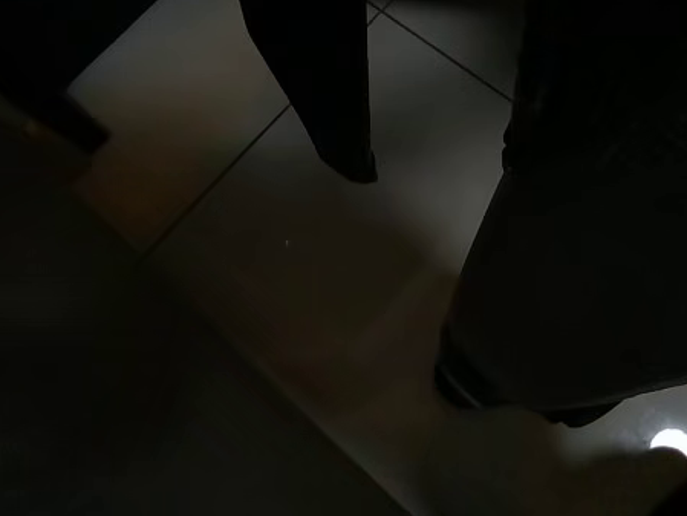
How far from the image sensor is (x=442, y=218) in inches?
23.15

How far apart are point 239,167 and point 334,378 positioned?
0.799 feet

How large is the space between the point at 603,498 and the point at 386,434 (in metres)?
0.203

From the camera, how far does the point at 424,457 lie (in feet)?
1.761

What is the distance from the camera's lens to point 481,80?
61.5cm

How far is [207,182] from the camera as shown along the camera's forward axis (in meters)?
0.648

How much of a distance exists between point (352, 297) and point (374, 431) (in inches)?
4.94

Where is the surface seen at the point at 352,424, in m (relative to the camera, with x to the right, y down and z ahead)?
(0.009, 0.153, 0.558)

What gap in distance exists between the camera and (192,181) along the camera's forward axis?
651mm

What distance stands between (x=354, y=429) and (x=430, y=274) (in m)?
0.160

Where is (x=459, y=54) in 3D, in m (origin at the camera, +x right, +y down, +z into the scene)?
(0.122, -0.214, 0.625)

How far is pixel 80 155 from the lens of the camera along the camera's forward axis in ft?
2.170

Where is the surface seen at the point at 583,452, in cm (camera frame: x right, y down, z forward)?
(21.8, 17.7, 53.7)

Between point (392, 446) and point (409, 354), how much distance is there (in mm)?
83

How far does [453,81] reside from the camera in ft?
2.035

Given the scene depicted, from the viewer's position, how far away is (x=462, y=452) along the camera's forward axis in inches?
21.23

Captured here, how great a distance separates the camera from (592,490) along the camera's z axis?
1.737 ft

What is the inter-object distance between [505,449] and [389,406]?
112 mm
